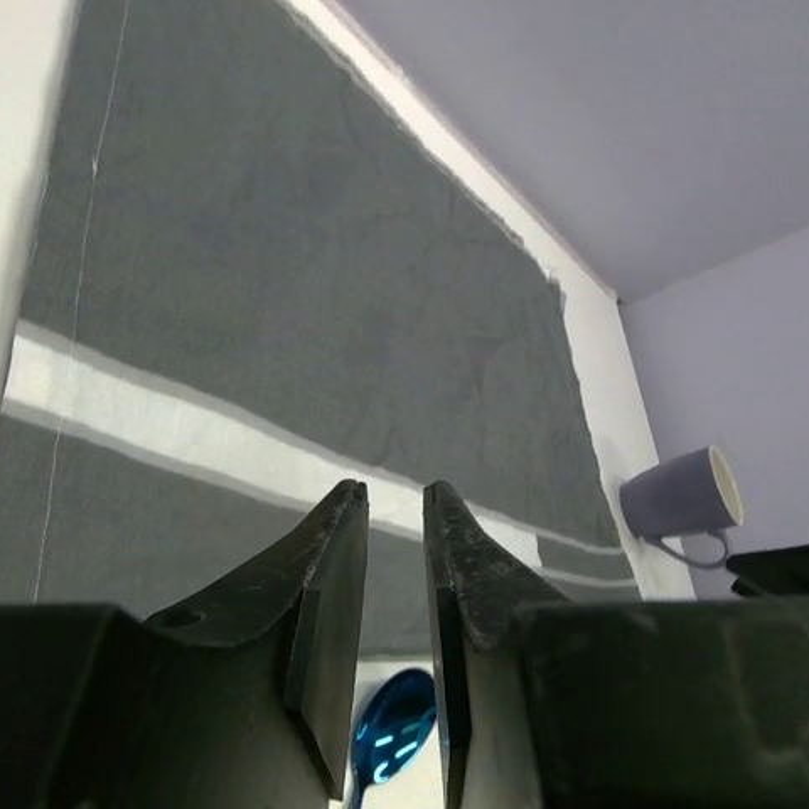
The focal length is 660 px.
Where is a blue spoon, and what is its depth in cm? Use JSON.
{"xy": [395, 725], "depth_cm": 29.9}
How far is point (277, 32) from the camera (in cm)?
44.2
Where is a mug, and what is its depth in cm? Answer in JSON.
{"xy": [688, 496], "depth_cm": 64.8}
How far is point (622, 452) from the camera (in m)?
0.755
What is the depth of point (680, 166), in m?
0.778
